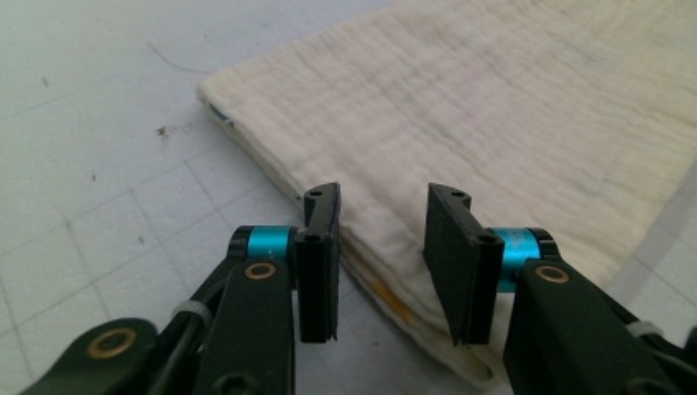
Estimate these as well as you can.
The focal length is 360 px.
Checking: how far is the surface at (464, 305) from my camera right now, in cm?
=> 7.3
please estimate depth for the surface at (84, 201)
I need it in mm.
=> 116
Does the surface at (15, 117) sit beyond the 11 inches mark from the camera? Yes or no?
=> No.
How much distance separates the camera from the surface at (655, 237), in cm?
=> 12.2
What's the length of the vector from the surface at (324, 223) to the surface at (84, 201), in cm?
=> 9.1
